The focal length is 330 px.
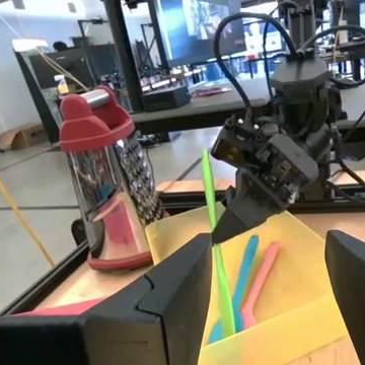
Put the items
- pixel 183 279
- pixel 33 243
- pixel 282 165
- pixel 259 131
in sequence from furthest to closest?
pixel 33 243 → pixel 259 131 → pixel 282 165 → pixel 183 279

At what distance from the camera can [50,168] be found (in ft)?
15.94

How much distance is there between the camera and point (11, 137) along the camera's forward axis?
6.00 meters

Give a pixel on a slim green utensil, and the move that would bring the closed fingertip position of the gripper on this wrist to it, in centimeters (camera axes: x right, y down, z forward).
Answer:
[211, 203], offset (0.4, 0.2, 24.8)

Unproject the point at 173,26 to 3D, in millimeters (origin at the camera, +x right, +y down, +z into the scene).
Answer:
(-21, -396, 850)

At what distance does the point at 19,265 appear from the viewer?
246.6cm

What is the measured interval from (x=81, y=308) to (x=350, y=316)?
0.31 metres

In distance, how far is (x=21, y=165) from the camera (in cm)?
544.5

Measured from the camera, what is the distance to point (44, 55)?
454.7 cm

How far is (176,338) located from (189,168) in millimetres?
3312

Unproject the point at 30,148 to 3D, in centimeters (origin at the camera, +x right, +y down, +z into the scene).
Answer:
(-248.8, -56.5, 595.7)

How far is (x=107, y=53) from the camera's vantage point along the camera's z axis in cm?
490.8

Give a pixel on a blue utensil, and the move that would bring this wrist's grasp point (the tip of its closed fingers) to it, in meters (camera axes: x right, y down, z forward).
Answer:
[243, 265], offset (0.055, 0.091, 0.328)

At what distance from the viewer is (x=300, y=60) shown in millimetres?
366

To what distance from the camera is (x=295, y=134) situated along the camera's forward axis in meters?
0.37

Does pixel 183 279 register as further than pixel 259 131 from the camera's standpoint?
No

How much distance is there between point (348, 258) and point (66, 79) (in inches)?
192.46

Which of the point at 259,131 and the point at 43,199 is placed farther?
the point at 43,199

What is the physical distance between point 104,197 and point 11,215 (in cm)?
336.1
